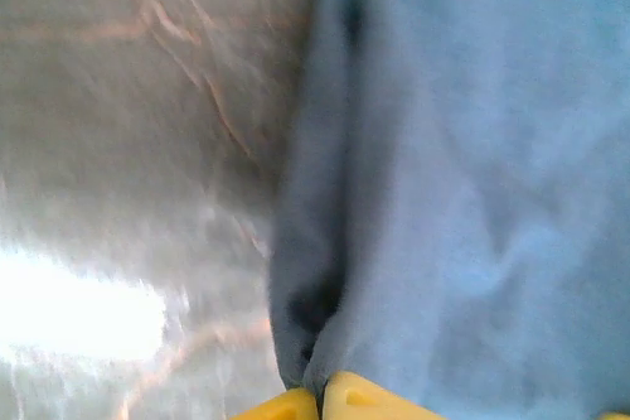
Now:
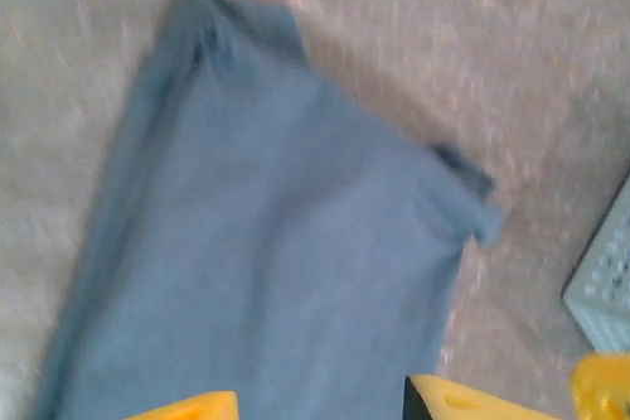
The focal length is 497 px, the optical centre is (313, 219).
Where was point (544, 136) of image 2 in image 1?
out of view
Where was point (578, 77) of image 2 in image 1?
out of view
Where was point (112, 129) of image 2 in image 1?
out of view
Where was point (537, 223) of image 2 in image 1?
out of view
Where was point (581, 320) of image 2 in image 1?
out of view
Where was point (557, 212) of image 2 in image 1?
out of view
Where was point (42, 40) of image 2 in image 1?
out of view
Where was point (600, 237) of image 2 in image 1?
out of view
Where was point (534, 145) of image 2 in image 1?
out of view
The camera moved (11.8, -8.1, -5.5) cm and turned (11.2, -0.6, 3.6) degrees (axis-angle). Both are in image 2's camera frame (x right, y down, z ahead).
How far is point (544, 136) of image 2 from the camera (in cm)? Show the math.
In image 1: out of view, so can't triangulate
Depth by eye ≈ 38.1 cm
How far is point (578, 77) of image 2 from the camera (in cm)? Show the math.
In image 1: out of view, so can't triangulate
Depth by eye ≈ 39.2 cm
